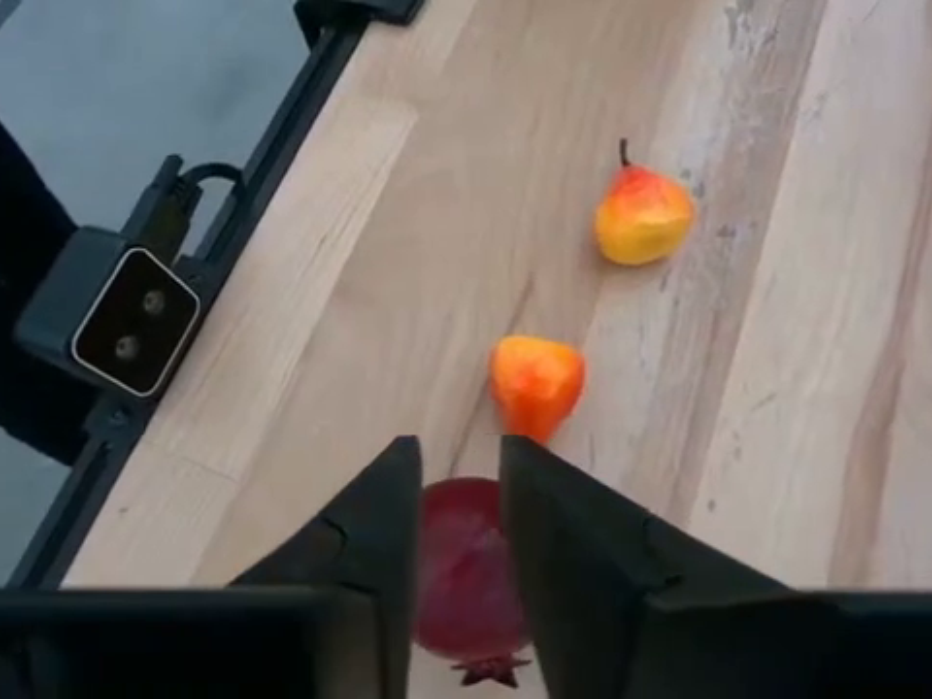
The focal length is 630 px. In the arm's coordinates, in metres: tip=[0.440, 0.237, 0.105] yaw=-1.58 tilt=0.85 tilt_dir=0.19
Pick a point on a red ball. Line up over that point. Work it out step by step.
Red ball: pixel (466, 564)
Spot straight below the gripper: (486, 525)
Gap right in the picture ≈ -0.006 m
Gap up in the picture ≈ -0.009 m
Picture right, in the arm's axes = (cos(yaw), sin(yaw)) = (cos(-1.58), sin(-1.58)) = (-0.009, -1.000)
Picture up, in the arm's axes = (-sin(yaw), cos(yaw)) = (1.000, -0.009)
Move = gap right * picture right + gap up * picture up = -0.006 * (-0.009, -1.000) + (-0.009) * (1.000, -0.009) = (-0.009, 0.006) m
New position = tip + move = (0.440, 0.237) + (-0.009, 0.006) = (0.431, 0.243) m
Length of the move = sqrt((-0.009)^2 + 0.006^2) = 0.011 m
Lined up to begin with (within 0.02 m)? 0.011 < 0.02, so yes
